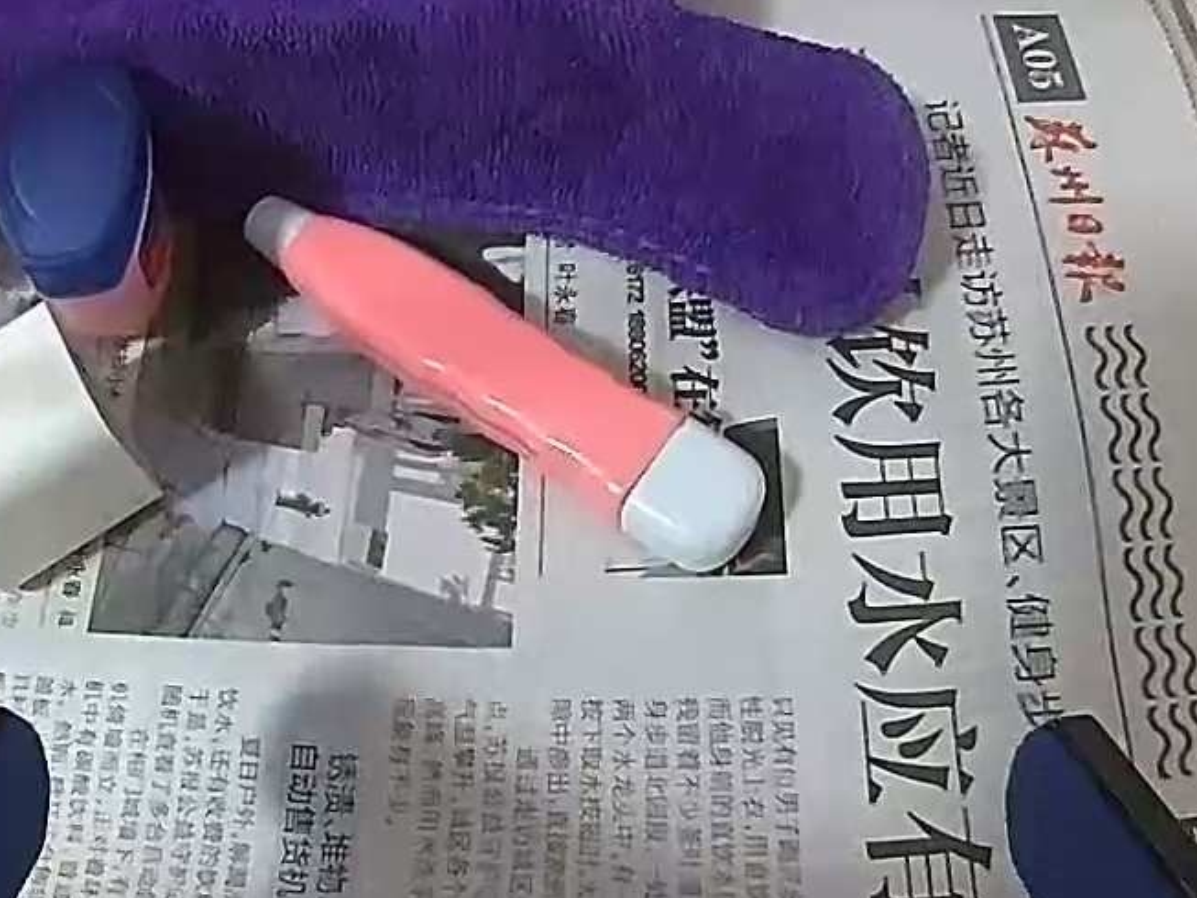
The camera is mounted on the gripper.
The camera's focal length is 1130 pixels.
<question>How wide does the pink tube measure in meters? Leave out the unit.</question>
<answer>0.015</answer>
